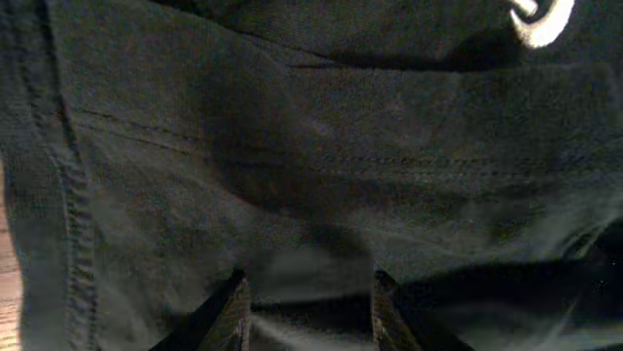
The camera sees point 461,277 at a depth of 11.1 centimetres.
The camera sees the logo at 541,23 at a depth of 7.9 centimetres.
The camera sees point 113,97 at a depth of 7.9 centimetres.
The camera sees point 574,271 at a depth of 11.8 centimetres.
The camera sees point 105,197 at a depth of 8.6 centimetres.
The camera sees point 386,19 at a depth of 7.8 centimetres.
